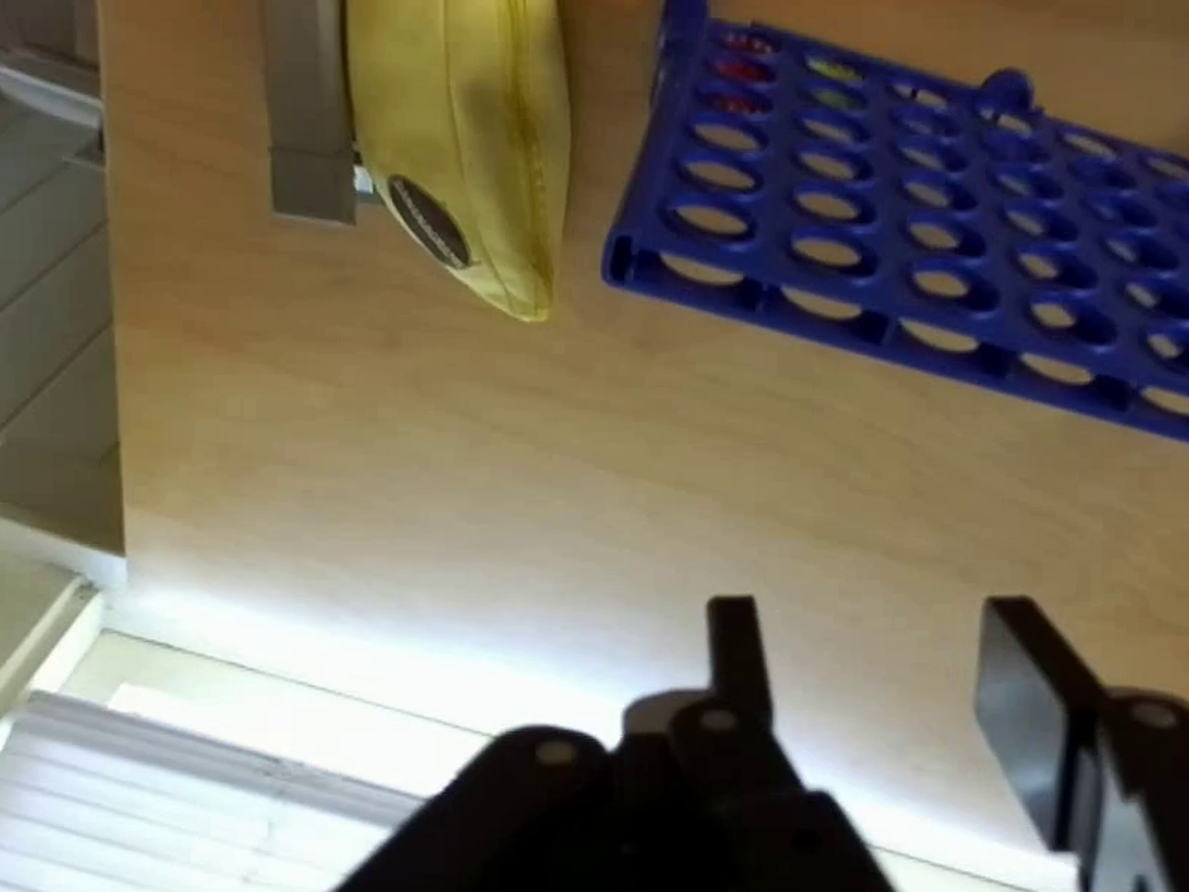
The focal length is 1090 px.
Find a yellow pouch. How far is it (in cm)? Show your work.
Location: (457, 55)
Edge pixels: (361, 157), (568, 157)
Size in pixels = 568 - 361 = 207 px
Physical size: about 9.3 cm
Depth = focal length * physical size / size in pixels = 1090 * 9.3 / 207 = 49.0 cm
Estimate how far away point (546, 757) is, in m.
0.12
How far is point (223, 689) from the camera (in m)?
0.81
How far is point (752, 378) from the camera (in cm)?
59.2
